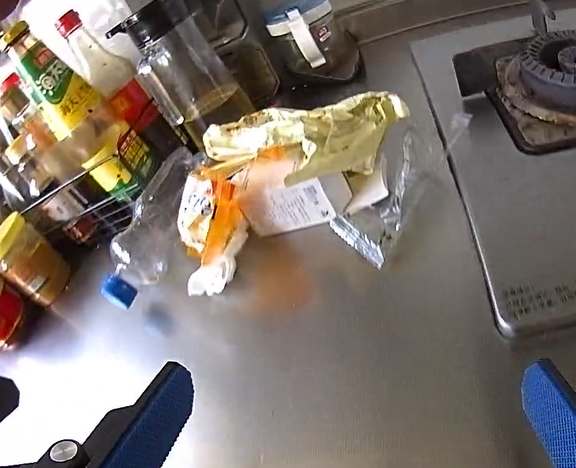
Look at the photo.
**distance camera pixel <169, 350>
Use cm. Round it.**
31 centimetres

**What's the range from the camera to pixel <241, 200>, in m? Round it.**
0.31 metres

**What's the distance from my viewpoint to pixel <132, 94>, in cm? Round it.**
43 centimetres

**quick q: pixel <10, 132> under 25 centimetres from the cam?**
No

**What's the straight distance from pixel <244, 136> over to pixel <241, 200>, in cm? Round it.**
5 centimetres

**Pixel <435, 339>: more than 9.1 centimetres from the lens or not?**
Yes

